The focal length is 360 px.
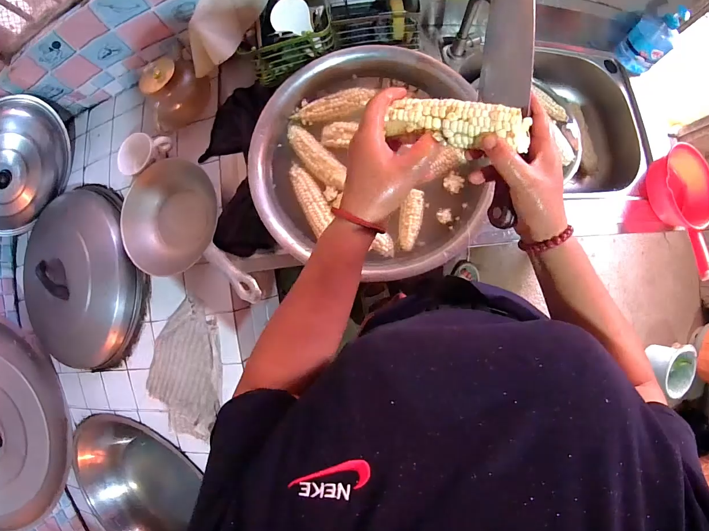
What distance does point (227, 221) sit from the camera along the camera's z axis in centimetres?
63.5

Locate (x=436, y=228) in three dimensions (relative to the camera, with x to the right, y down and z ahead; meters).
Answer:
(0.126, -0.058, 0.538)

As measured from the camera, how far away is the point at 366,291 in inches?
52.81

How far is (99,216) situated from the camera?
603 mm

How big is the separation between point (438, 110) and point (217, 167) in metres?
0.485

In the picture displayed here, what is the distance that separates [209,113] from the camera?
2.155 ft

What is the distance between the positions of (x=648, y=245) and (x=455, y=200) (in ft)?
4.802

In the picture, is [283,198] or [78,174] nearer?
[283,198]

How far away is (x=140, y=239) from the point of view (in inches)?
22.81

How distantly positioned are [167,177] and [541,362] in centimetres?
65.6

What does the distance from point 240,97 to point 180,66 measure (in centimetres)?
14.4

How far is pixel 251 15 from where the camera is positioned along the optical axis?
0.471 m

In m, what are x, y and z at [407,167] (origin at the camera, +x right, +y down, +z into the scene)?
(0.049, -0.092, 0.320)

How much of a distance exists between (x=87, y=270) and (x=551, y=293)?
0.785 m

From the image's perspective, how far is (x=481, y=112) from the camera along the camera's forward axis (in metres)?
0.284

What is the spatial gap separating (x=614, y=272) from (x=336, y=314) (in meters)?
1.519

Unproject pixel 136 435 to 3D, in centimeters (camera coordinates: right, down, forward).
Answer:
(-60.5, 45.1, 75.5)

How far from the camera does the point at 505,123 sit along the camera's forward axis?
0.273 meters

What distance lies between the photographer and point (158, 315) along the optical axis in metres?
0.642
